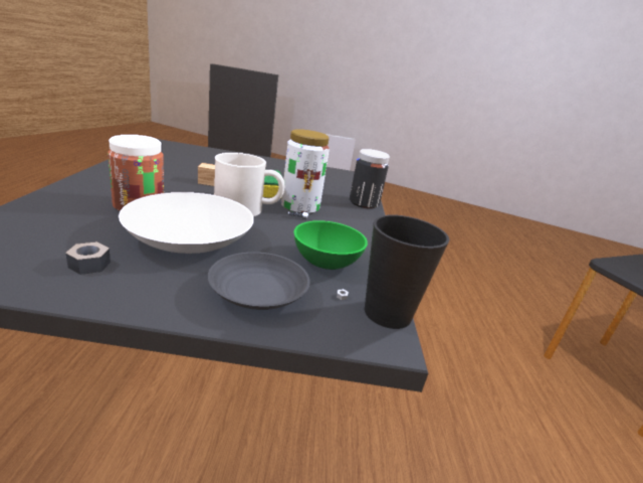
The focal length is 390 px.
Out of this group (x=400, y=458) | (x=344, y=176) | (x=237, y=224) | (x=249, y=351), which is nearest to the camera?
(x=249, y=351)

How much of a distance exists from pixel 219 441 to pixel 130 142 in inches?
33.40

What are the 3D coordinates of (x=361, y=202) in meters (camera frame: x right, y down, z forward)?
(0.081, -0.079, 0.788)

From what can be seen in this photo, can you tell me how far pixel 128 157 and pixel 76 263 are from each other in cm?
19.1

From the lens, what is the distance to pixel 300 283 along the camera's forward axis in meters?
0.475

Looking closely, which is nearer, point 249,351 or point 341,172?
point 249,351

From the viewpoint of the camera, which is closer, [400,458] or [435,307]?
[400,458]

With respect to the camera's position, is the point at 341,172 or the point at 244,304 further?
the point at 341,172

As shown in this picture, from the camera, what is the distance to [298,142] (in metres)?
0.660

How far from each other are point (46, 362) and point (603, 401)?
192.9cm

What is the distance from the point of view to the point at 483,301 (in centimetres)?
195.6

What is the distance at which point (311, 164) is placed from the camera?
67.0 centimetres

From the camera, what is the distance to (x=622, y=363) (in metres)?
1.662

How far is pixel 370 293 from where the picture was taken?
0.444 m

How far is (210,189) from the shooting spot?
0.758m

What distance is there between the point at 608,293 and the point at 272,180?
7.735 ft

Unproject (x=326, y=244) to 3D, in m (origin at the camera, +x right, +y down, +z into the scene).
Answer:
(0.007, 0.004, 0.594)

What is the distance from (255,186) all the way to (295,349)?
1.112 feet

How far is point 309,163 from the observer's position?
669 mm

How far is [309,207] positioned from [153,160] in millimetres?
271

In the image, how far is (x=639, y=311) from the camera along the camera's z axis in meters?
2.115

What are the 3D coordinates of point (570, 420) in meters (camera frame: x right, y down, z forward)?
(0.854, 0.612, 1.327)

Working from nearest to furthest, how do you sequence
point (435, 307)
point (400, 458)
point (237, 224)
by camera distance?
point (237, 224)
point (400, 458)
point (435, 307)
